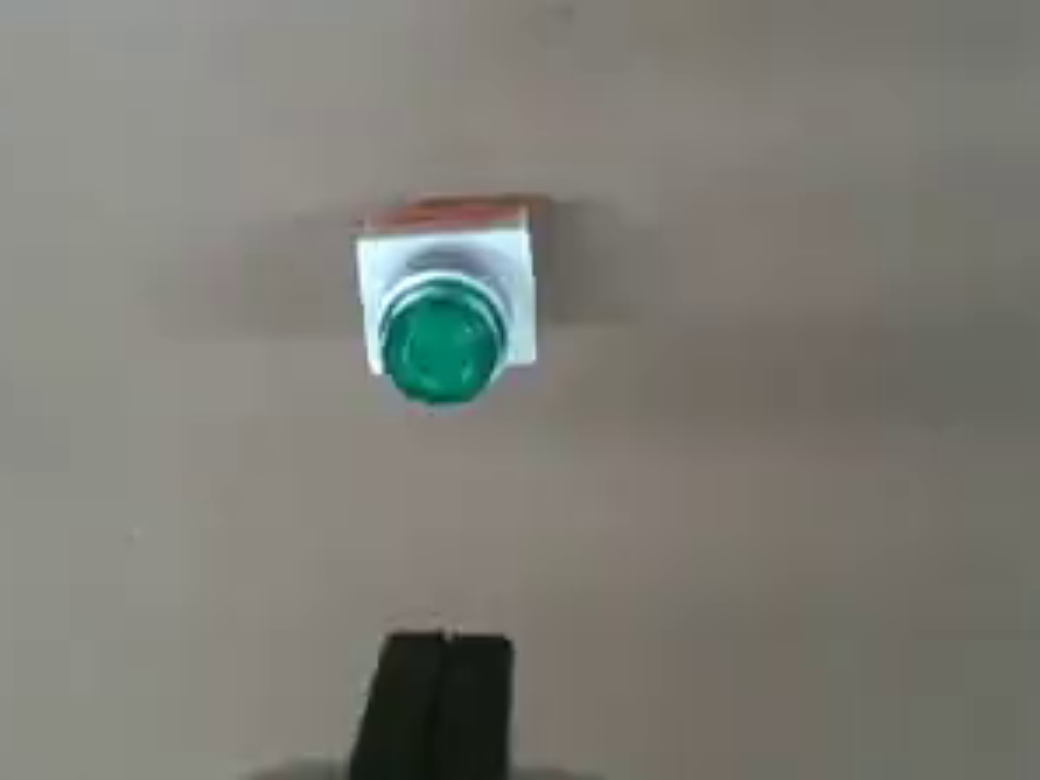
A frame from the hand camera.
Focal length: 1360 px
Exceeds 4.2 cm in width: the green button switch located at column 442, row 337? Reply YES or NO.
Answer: NO
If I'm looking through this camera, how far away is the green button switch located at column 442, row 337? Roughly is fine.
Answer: 26 cm
